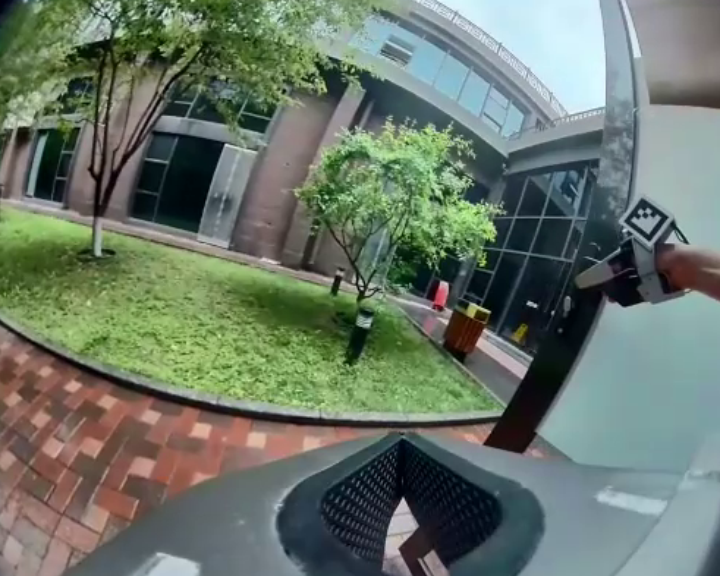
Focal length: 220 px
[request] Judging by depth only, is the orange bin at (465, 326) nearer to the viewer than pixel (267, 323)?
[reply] no
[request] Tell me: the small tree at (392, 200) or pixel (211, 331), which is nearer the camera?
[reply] pixel (211, 331)
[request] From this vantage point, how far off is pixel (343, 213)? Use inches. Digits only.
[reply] 91.4
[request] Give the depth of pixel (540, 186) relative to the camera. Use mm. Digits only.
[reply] 4600
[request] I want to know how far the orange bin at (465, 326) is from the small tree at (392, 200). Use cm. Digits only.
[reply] 183.7
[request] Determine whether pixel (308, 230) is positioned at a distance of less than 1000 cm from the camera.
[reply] yes
